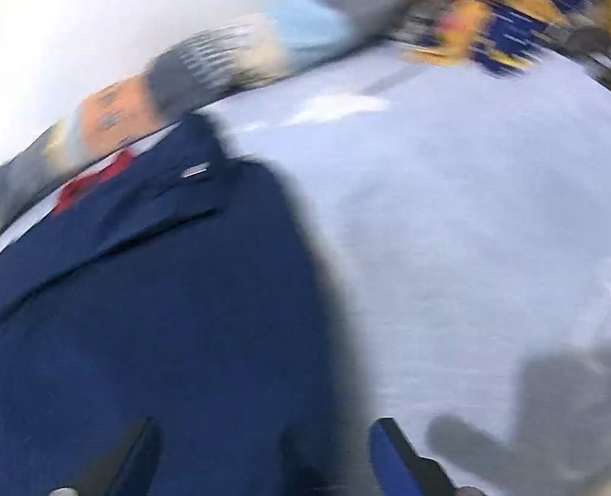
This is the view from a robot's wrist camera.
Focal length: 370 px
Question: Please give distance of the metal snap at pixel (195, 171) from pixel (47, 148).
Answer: Approx. 20.7 inches.

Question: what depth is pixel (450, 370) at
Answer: Approx. 6.4 inches.

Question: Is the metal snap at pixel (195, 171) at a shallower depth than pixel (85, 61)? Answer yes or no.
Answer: Yes.

